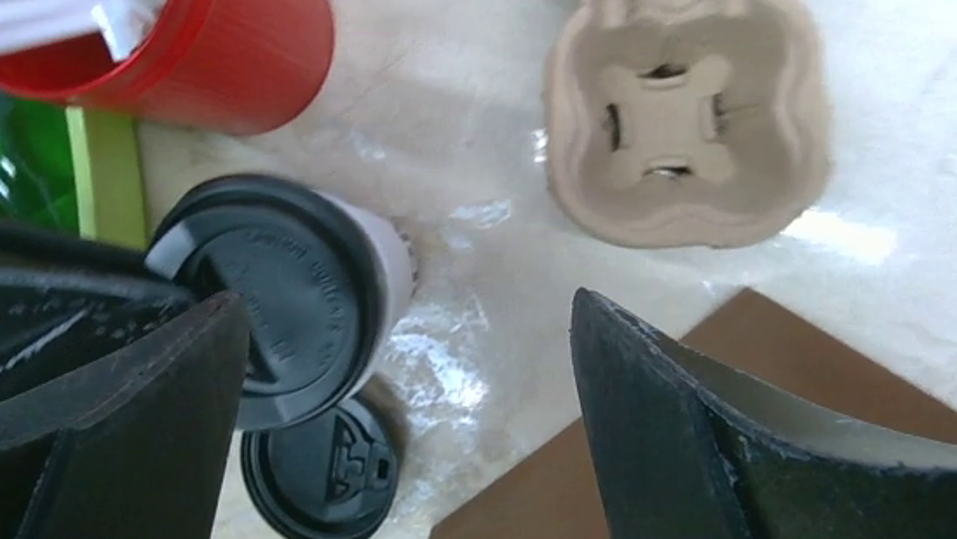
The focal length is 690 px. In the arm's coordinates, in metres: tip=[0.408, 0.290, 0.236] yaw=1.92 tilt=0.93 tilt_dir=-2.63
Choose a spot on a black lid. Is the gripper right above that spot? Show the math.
Black lid: at (319, 475)
Going straight down, the gripper lands at: (500, 270)
Error right in the image ≈ -0.100 m
Error up in the image ≈ -0.114 m
Image right, in the arm's axes = (cos(yaw), sin(yaw)) = (cos(1.92), sin(1.92)) = (-0.342, 0.940)
Image up, in the arm's axes = (-sin(yaw), cos(yaw)) = (-0.940, -0.342)
Move = error right · image right + error up · image up = -0.100 · (-0.342, 0.940) + (-0.114) · (-0.940, -0.342) = (0.141, -0.055) m
Target = tip + move = (0.408, 0.290) + (0.141, -0.055) = (0.549, 0.235) m
Distance to move = √(0.141² + (-0.055)²) = 0.151 m
Lined up (within 0.02 m)? 0.151 ≥ 0.02, so no
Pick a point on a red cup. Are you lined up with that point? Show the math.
Red cup: at (234, 56)
Going straight down, the gripper lands at: (500, 270)
Error right in the image ≈ -0.097 m
Error up in the image ≈ 0.090 m
Image right, in the arm's axes = (cos(yaw), sin(yaw)) = (cos(1.92), sin(1.92)) = (-0.342, 0.940)
Image up, in the arm's axes = (-sin(yaw), cos(yaw)) = (-0.940, -0.342)
Move = error right · image right + error up · image up = -0.097 · (-0.342, 0.940) + 0.090 · (-0.940, -0.342) = (-0.051, -0.122) m
Target = tip + move = (0.408, 0.290) + (-0.051, -0.122) = (0.357, 0.168) m
Distance to move = √((-0.051)² + (-0.122)²) = 0.132 m
Lined up (within 0.02 m)? 0.132 ≥ 0.02, so no
